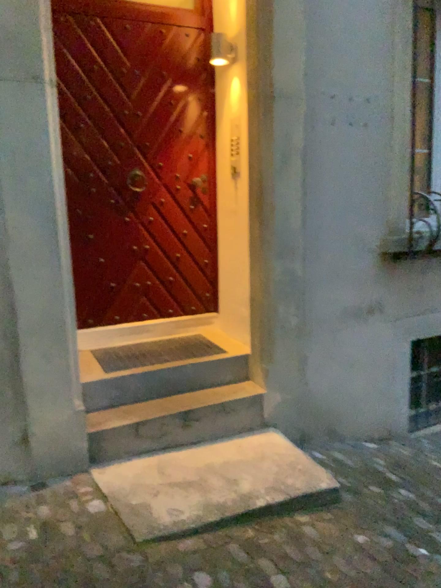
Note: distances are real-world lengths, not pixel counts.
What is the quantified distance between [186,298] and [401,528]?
2.02m

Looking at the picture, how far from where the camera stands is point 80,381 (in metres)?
2.88

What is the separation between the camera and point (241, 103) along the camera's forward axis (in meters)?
3.02

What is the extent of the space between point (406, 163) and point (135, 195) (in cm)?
182

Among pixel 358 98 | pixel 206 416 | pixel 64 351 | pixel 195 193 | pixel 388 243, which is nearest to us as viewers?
pixel 64 351

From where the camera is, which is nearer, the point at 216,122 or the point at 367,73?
the point at 367,73

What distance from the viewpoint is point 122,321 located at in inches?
137

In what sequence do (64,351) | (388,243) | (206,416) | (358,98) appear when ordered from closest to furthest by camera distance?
(64,351)
(206,416)
(358,98)
(388,243)

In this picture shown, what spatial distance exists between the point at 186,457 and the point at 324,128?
6.73 ft

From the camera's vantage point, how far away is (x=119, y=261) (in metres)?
3.40

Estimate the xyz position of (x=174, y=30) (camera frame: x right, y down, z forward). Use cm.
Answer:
(-30, -174, 333)

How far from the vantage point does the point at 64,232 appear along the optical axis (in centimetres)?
236

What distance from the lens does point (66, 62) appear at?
10.2 ft

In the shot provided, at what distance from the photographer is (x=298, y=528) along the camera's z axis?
2199 mm

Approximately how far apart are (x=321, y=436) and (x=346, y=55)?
2391 mm

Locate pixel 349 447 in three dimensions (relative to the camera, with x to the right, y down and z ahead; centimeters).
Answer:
(86, 106, 326)

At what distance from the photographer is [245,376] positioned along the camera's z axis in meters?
3.08

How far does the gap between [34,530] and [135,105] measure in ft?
8.41

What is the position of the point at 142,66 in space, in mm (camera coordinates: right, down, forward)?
(-514, -1471, 3279)

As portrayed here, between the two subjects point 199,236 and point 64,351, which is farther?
point 199,236

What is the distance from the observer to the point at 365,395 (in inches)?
134

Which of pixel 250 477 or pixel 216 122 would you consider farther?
pixel 216 122

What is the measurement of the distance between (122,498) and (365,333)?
190 cm
